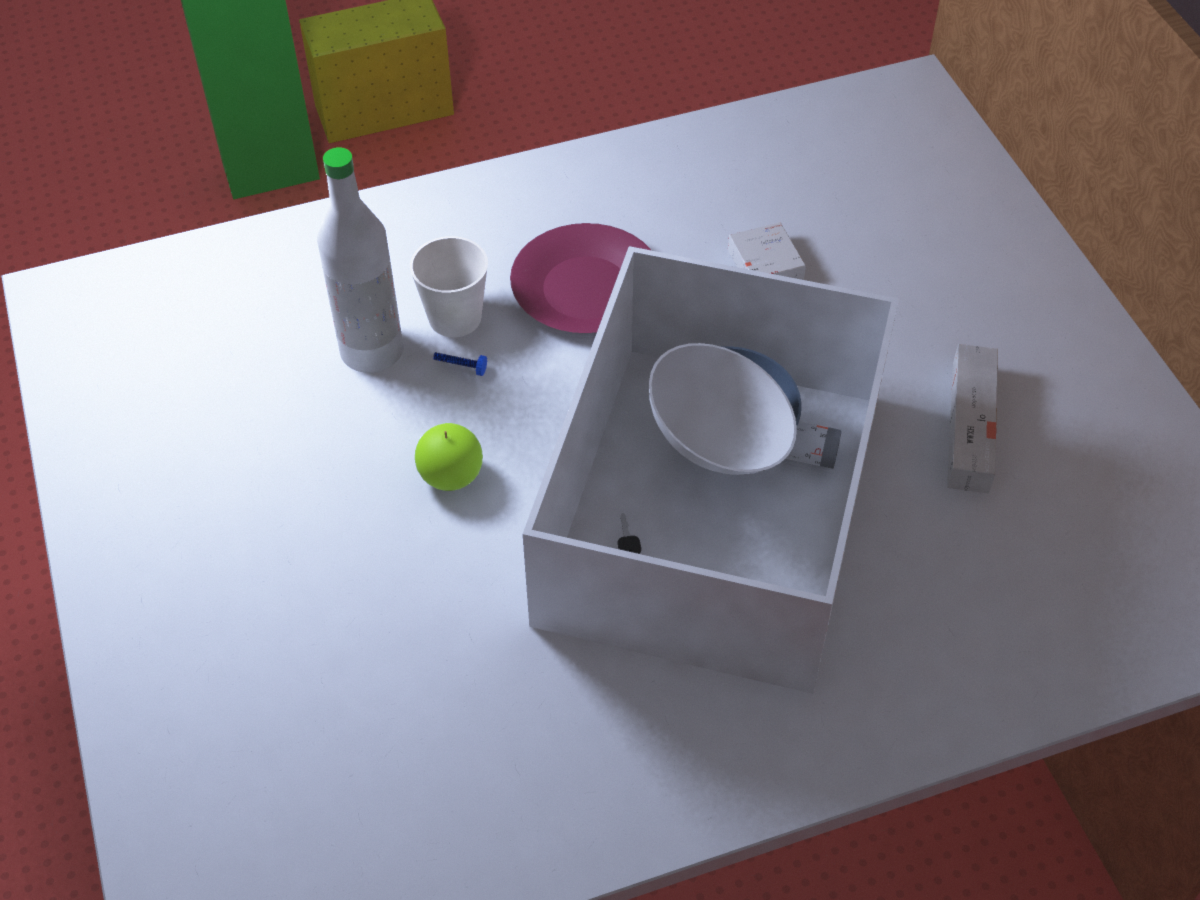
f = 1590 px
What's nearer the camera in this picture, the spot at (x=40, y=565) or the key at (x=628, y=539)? The key at (x=628, y=539).
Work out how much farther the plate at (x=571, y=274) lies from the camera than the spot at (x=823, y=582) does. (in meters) That's about 0.28 m.
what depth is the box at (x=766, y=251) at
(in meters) Close to 1.95 m.
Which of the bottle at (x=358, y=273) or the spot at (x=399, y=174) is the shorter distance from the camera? The bottle at (x=358, y=273) is nearer.
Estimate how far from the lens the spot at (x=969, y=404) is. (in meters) Roughly 1.79 m.
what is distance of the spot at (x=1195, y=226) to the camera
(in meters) Somewhere near 1.74 m.
